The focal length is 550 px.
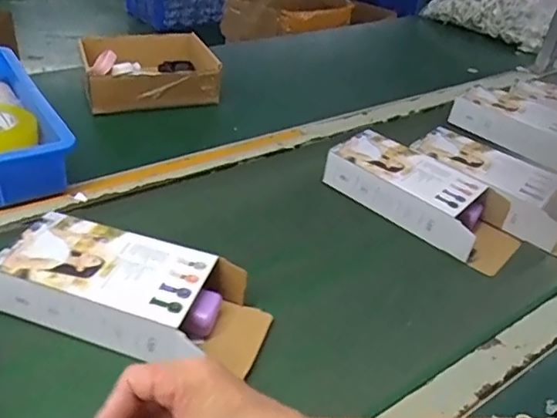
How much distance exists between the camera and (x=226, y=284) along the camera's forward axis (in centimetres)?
55.1

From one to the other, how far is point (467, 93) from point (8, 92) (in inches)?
28.29

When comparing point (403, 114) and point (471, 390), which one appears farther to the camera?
point (403, 114)

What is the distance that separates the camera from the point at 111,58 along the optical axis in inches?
36.70

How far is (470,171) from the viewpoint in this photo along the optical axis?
726 millimetres

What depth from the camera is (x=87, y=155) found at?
0.867 meters

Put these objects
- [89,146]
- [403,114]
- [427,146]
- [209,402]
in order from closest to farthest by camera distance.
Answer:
[209,402] → [427,146] → [89,146] → [403,114]

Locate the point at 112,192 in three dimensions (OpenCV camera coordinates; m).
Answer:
(-0.209, -0.021, 0.688)

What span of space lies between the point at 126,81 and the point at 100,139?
0.107 meters

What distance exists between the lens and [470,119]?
929 mm

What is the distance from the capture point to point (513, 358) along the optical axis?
1.784 feet

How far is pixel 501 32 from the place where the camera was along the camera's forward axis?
1.317 meters

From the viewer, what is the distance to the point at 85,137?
0.862 metres

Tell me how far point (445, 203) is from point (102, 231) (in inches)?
15.55

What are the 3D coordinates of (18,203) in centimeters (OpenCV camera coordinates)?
(-30.3, -0.7, 63.6)

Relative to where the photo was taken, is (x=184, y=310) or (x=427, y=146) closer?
(x=184, y=310)

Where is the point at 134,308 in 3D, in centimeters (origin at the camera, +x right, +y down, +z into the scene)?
(-12.7, 8.8, 48.2)

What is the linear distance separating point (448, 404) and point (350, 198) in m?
0.314

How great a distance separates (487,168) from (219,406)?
22.15 inches

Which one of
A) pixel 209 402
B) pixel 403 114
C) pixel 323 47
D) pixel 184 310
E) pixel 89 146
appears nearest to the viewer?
pixel 209 402

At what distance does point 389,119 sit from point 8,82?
61.3cm

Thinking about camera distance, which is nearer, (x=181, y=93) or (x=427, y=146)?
(x=427, y=146)

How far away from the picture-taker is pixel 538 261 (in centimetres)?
66.3
